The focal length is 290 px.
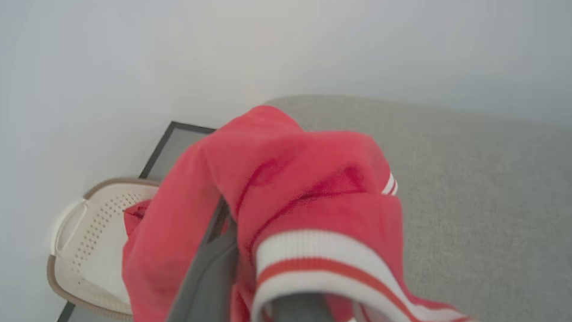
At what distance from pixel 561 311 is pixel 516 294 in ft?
0.114

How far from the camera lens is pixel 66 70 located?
481mm

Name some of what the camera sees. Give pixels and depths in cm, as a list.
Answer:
- pale perforated basket [94, 227]: 59.8 cm

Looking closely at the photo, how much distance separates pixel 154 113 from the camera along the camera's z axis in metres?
0.750

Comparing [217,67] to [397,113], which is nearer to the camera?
[397,113]

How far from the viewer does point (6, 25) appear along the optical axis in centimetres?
37.2

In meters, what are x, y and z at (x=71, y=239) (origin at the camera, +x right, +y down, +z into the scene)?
(-0.445, 0.164, 0.554)

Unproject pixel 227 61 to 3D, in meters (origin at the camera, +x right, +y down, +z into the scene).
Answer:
(-0.123, -0.209, 0.610)

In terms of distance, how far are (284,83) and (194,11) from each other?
0.219 m

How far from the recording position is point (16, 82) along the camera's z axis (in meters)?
0.404

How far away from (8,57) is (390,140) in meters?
0.550

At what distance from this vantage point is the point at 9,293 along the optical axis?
0.464 metres

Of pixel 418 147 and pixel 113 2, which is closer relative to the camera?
pixel 418 147

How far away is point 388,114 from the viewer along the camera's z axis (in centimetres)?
38.3

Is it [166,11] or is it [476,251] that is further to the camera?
[166,11]

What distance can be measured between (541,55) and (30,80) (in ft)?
2.512

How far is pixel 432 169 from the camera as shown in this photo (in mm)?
327

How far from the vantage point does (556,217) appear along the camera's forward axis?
0.291 m
